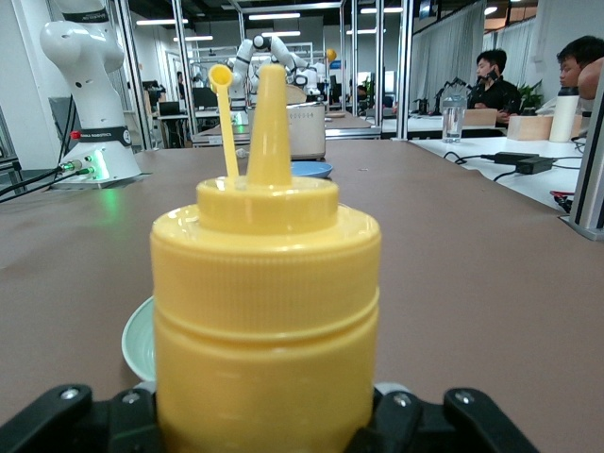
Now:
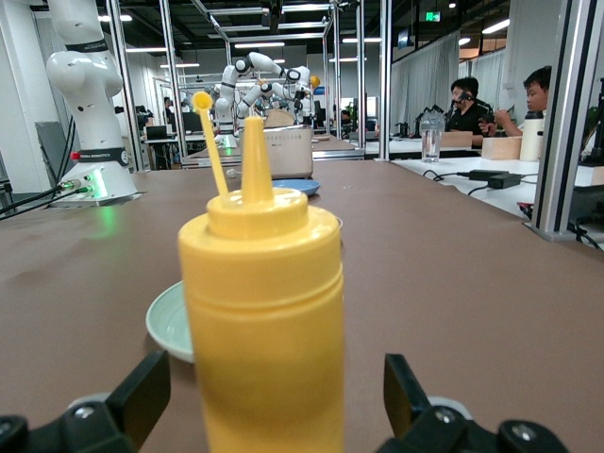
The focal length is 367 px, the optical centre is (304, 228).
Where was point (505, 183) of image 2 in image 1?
[535, 168]
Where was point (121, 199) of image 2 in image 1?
[124, 181]
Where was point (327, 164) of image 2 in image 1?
[342, 144]
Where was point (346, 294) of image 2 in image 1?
hidden
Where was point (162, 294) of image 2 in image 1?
[147, 302]
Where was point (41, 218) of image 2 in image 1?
[41, 201]
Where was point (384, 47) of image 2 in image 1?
[405, 18]
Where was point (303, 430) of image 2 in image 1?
out of view
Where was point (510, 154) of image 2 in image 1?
[538, 134]
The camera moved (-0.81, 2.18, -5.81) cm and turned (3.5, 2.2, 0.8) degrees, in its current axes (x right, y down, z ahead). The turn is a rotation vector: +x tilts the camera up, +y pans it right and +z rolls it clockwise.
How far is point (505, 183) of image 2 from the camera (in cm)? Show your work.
Same point in image 1: (535, 168)
Lens distortion: small
Without the rotation = (535, 168) rotated by (-3.5, -2.2, -0.8) degrees = (513, 189)
Disparity in x = 513 − 505 = 8 px, too small to triangulate
Depth by eye ≈ 102.0 cm
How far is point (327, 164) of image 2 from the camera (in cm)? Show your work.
Same point in image 1: (342, 144)
Lens distortion: small
Without the rotation = (342, 144) rotated by (-3.5, -2.2, -0.8) degrees = (326, 167)
Disparity in y = 167 − 164 = 3 px, too small to triangulate
Depth by eye ≈ 161.7 cm
